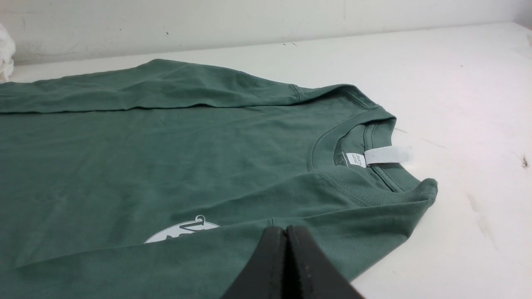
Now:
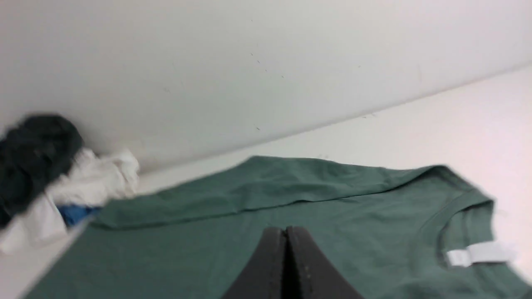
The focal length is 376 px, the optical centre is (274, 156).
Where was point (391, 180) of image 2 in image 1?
[299, 94]
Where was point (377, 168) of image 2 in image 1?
[288, 84]
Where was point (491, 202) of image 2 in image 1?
[392, 118]
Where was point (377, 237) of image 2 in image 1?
[277, 141]
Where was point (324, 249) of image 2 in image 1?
[220, 147]
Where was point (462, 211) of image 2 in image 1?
[364, 124]
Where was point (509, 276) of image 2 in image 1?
[400, 176]
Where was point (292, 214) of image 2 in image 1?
[191, 116]
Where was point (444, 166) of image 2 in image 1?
[351, 86]
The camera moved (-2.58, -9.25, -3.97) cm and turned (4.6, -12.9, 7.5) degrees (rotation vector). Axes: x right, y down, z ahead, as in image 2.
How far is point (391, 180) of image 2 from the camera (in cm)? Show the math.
Match in image 1: (299, 94)
Lens distortion: small
Without the rotation = (299, 94) rotated by (-4.6, 12.9, -7.5) degrees = (379, 114)
Shift in y = 114 - 180 = -66 px
Pixels from centre = 114 - 156 = -42 px
Depth = (focal length * move down - pixels from centre * move ahead) / shift = (376 * (-9.25) - (-42) * (-3.97)) / (-66) = (-3478 - 166.74) / (-66) = -3644.74 / (-66) = 55.2 cm
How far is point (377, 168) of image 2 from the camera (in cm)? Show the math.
Match in image 1: (288, 84)
Lens distortion: small
Without the rotation = (288, 84) rotated by (-4.6, 12.9, -7.5) degrees = (366, 106)
Shift in y = 106 - 168 = -62 px
Pixels from centre = 106 - 156 = -50 px
Depth = (focal length * move down - pixels from centre * move ahead) / shift = (376 * (-9.25) - (-50) * (-3.97)) / (-62) = (-3478 - 198.5) / (-62) = -3676.5 / (-62) = 59.3 cm
